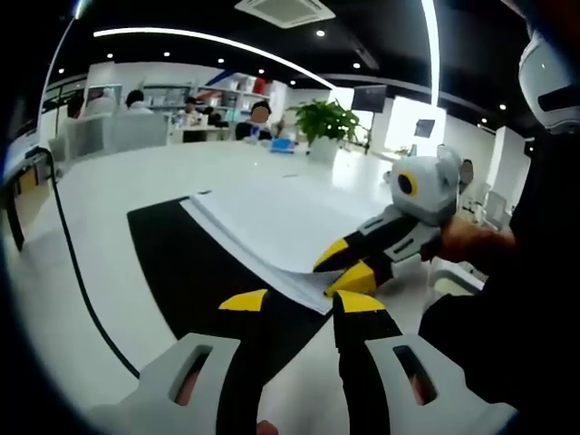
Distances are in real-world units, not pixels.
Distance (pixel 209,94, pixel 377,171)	4.95 meters
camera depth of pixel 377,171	1.00 meters
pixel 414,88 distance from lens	3.53 meters
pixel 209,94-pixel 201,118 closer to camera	Pixel 201,118
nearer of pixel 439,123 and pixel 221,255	Pixel 221,255
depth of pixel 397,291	0.19 meters
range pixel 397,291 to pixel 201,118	3.45 meters
